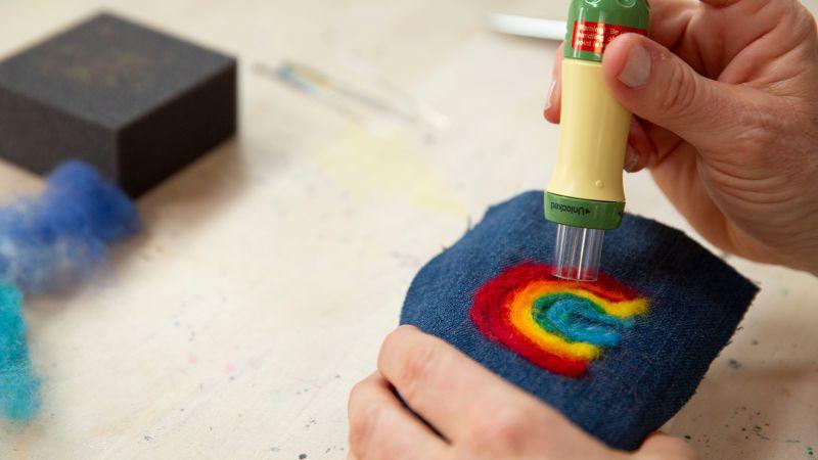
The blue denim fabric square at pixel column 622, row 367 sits 45.4 centimetres from the camera.
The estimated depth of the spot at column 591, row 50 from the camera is 45.7 centimetres.
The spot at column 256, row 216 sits 62.1 centimetres from the camera.
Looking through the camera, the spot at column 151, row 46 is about 67.2 centimetres away.
